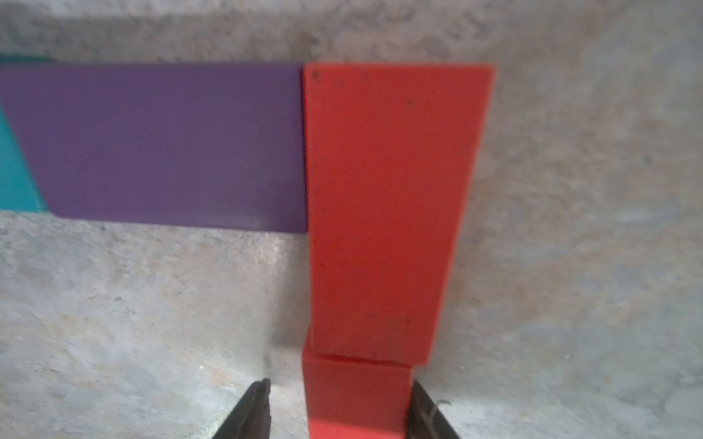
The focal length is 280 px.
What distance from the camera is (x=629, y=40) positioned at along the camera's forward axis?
57 mm

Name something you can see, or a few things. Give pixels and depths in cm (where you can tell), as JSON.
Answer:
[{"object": "long red block", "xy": [391, 210]}, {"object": "purple block", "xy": [162, 145], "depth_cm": 5.2}, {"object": "small red block", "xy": [357, 397], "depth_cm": 7.8}]

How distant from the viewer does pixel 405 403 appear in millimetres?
77

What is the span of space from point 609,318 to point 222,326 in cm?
11.5

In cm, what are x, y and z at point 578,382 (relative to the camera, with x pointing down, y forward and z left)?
(4.7, 9.0, -7.0)

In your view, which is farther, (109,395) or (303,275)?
(109,395)

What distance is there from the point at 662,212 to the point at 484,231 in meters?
0.037

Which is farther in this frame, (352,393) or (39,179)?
(352,393)

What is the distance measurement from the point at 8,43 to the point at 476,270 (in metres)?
0.128

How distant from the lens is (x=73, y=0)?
6.0cm

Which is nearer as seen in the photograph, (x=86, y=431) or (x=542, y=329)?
(x=542, y=329)

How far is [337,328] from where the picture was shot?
0.067m

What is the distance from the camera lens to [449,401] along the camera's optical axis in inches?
3.84

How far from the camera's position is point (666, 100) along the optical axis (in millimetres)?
60

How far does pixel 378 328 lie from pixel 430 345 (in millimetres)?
13

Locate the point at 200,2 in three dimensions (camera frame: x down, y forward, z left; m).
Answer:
(-0.042, 0.058, 0.032)

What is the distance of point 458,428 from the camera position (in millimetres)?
103

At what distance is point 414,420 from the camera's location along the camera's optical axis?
0.255ft
